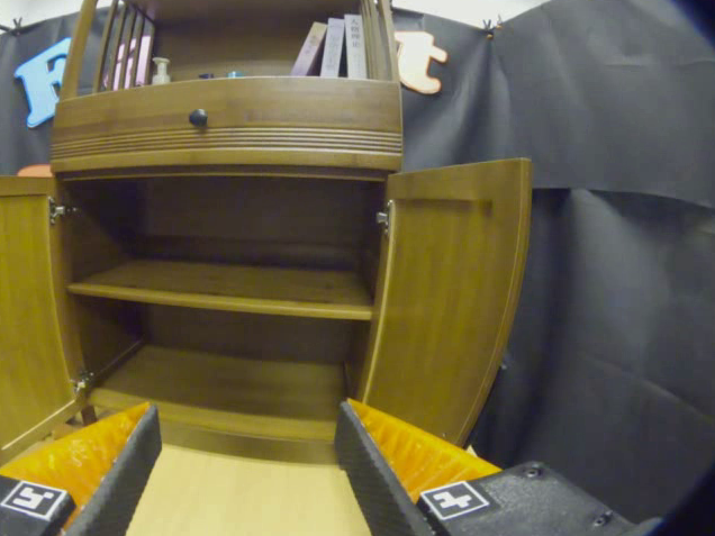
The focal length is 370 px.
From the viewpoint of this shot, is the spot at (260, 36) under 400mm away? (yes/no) no
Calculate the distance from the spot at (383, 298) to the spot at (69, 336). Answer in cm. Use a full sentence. The actual distance between the spot at (383, 298) and the spot at (69, 336) is close to 54.2cm.
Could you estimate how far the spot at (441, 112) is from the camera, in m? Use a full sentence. The range from the camera to the spot at (441, 112) is 1.035m.
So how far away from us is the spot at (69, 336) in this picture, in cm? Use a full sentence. The spot at (69, 336) sits 46.7cm from the camera.
